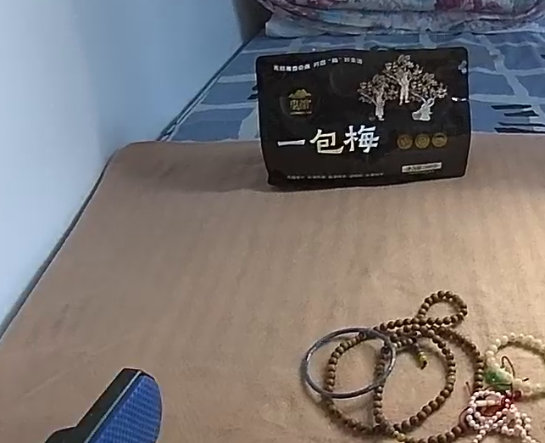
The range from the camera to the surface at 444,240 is 49.0 centimetres.
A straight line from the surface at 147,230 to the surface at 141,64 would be 33.5 centimetres long.
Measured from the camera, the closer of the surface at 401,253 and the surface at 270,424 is the surface at 270,424.
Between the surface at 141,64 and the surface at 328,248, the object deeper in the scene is the surface at 141,64.
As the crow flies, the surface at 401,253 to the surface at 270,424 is 21.5 centimetres.
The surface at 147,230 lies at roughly 57.7 centimetres from the camera.
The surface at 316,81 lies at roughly 55.3 centimetres from the camera.
